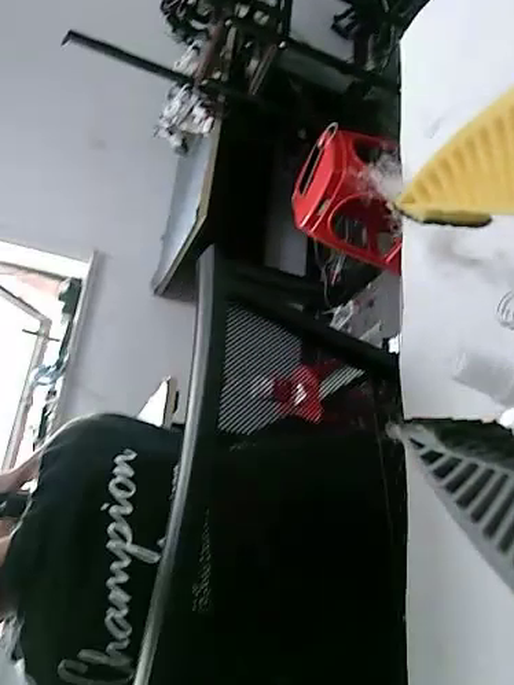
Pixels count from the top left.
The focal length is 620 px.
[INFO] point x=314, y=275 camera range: 7 ft
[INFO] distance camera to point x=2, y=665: 6 ft
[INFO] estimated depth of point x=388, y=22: 7 ft
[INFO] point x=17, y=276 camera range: 7 ft
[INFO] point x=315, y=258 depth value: 7 ft
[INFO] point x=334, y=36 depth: 8 ft
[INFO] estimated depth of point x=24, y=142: 8 ft
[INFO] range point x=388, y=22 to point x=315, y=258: 3 ft
